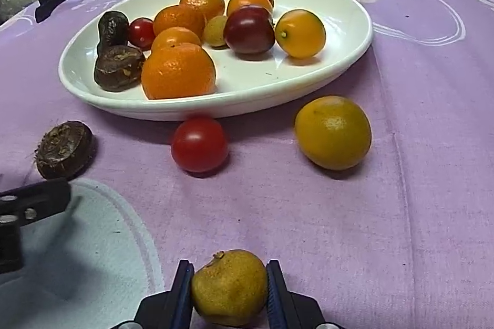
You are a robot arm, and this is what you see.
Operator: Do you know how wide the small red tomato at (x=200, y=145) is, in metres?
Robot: Probably around 0.029 metres.
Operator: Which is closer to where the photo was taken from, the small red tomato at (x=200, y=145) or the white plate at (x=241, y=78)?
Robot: Pretty sure it's the small red tomato.
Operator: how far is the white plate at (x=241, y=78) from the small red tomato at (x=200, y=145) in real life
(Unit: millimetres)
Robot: Close to 81 millimetres.
